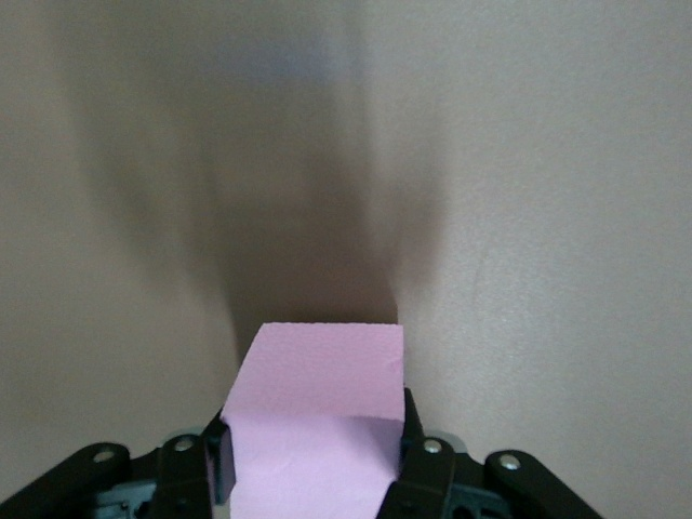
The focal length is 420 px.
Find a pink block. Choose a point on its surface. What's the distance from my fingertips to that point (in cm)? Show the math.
Where the fingertips would meet: at (323, 422), depth ~ 16.4 cm
Pink block: at (314, 413), depth ~ 11.7 cm
Ahead = object depth - fingertip depth = 11.7 - 16.4 = -4.7 cm
Right of the fingertips ~ 0.0 cm
Down from the fingertips ~ -2.0 cm
Distance = sqrt(ahead**2 + right**2 + down**2) = sqrt((-4.7)**2 + 0.0**2 + (-2.0)**2) = 5.1 cm
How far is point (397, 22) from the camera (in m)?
0.143
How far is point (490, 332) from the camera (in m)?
0.176
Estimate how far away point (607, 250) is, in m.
0.160
